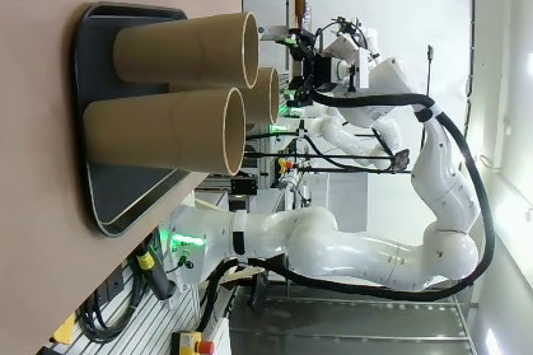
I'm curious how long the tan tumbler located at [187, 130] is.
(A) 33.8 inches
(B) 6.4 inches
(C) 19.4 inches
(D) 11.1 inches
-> B
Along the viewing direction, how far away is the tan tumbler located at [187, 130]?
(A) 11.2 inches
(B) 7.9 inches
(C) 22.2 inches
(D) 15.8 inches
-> D
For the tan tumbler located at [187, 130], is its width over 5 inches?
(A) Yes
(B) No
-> B
